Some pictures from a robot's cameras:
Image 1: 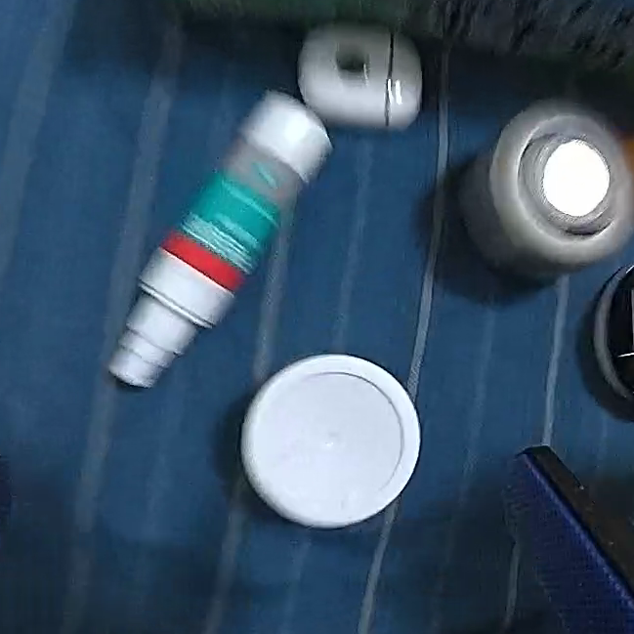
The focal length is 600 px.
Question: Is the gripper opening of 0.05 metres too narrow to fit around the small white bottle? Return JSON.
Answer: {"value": false}

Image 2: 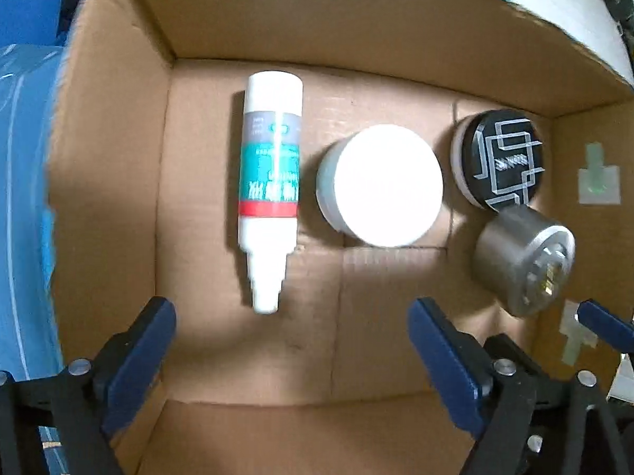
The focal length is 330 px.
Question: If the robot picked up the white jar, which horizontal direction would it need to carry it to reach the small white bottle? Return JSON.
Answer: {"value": "left"}

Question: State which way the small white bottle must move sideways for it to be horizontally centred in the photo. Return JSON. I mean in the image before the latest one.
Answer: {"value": "right"}

